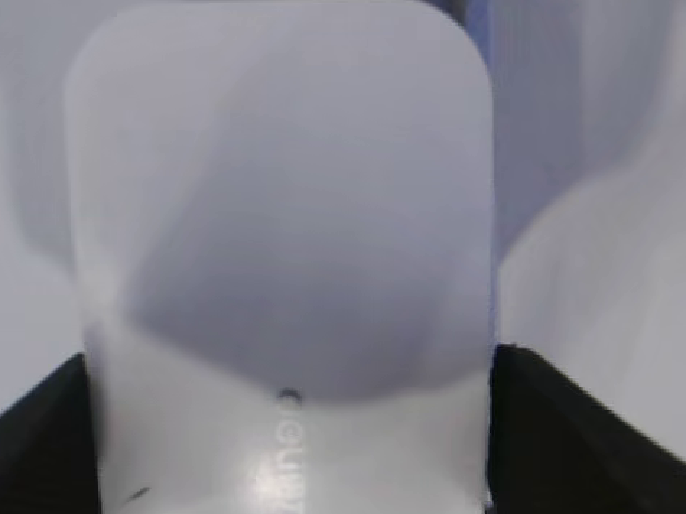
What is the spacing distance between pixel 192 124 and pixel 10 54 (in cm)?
4.7

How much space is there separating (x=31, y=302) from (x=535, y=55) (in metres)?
0.109

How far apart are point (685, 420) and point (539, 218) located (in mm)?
60

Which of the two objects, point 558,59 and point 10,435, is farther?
point 558,59

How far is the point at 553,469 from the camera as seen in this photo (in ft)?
0.315

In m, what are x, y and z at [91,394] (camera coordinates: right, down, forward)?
(-0.038, 0.021, 0.106)

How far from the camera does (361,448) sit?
0.111m

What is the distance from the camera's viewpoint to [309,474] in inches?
4.39

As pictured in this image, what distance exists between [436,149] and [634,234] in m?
0.069

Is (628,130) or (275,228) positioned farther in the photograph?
(628,130)

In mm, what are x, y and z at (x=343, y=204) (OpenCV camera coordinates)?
(0, -8, 102)

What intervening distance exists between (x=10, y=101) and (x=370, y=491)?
9.2 centimetres

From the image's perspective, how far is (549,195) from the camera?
148mm

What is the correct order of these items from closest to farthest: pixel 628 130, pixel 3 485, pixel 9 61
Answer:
pixel 3 485
pixel 9 61
pixel 628 130

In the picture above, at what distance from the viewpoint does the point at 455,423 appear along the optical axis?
111mm

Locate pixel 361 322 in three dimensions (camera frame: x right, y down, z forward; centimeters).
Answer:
(0.3, 1.0, 10.6)

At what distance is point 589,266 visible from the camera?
0.502ft

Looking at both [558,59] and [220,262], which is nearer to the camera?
[220,262]

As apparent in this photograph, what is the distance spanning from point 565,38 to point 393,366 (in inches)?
2.95

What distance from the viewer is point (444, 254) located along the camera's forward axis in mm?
104

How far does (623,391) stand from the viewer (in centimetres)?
16.2

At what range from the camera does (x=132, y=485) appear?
0.111m

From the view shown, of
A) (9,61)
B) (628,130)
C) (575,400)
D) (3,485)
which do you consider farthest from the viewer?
(628,130)
